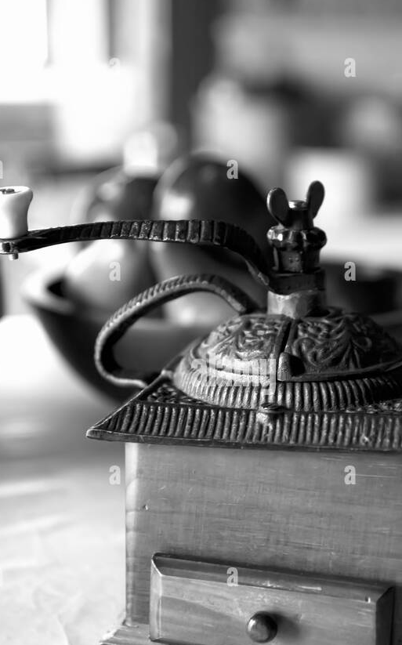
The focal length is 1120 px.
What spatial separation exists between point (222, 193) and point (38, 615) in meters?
0.48

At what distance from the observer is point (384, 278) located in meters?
1.22

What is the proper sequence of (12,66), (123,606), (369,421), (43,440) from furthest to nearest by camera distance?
(12,66) > (43,440) > (123,606) > (369,421)

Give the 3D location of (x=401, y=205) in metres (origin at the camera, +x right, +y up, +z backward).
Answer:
(0.76, 0.44, -4.30)

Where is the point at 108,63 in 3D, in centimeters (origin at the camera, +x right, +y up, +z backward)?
(-34, 94, -418)

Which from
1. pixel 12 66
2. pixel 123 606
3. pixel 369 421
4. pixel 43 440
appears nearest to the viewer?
pixel 369 421

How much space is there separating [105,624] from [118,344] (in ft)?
1.09

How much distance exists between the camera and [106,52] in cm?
423

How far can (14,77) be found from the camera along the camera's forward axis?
4.13 metres

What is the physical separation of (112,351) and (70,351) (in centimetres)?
29

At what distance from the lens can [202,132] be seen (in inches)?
170

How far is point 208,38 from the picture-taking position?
4.33m

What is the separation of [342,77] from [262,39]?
0.36 m

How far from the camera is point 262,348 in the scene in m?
0.67

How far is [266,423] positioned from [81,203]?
0.60 meters

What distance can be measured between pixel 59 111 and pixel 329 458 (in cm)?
371

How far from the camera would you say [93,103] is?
4246 millimetres

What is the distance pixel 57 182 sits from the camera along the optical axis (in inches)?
164

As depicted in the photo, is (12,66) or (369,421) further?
(12,66)

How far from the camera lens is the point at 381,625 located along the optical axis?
64cm

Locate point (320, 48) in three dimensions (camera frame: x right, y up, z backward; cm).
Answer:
(46, 105, -440)

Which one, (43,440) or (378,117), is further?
(378,117)

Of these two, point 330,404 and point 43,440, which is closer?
point 330,404
